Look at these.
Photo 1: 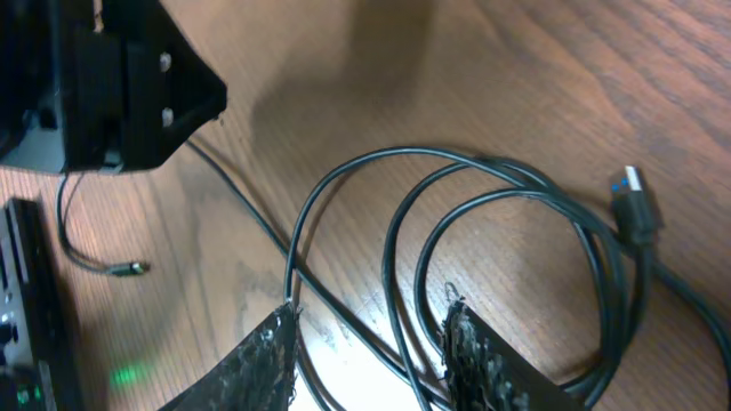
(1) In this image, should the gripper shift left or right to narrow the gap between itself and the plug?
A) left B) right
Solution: B)
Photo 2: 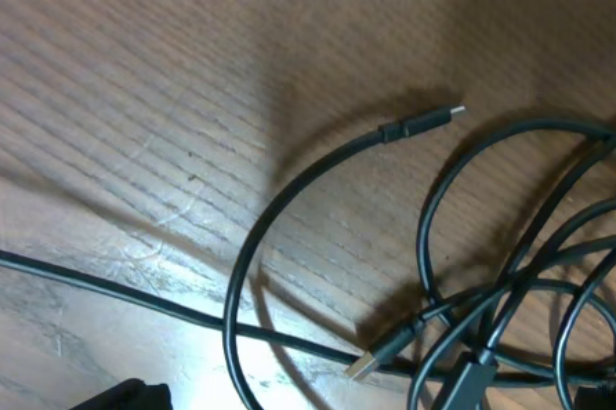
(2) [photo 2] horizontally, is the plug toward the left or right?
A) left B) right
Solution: B)
